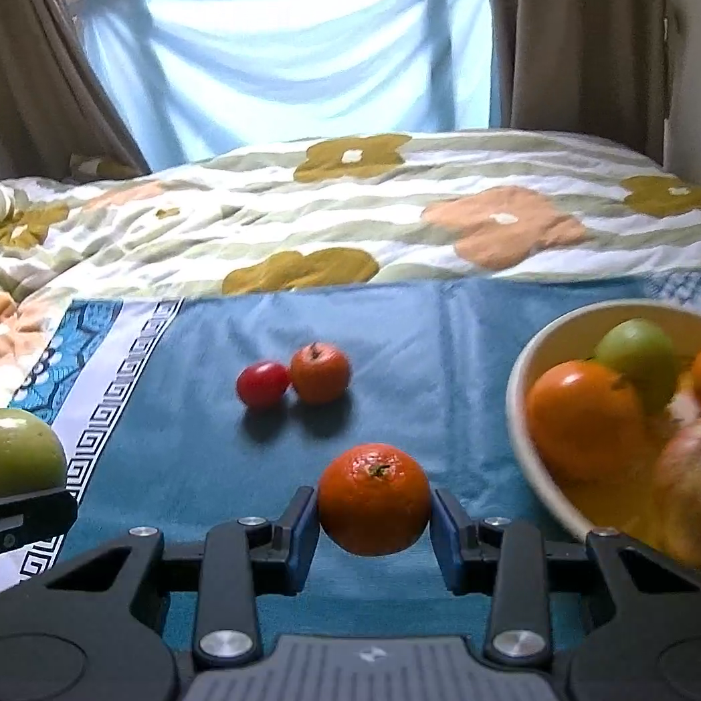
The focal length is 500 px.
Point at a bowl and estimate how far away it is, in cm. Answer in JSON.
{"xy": [573, 336], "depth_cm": 29.0}
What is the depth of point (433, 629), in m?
0.200
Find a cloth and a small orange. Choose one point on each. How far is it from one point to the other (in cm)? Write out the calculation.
Cloth: pixel (577, 37), depth: about 106.4 cm
Small orange: pixel (372, 490), depth: about 12.8 cm
Difference in the image plane: about 114.6 cm
Depth difference = 106.4 - 12.8 = 93.6 cm
Distance = sqrt(difference in the image plane^2 + depth difference^2) = sqrt(114.6^2 + 93.6^2) = 148.0 cm
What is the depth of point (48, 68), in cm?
114.5
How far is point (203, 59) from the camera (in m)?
1.300
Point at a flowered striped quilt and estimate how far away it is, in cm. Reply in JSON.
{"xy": [503, 203], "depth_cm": 87.9}
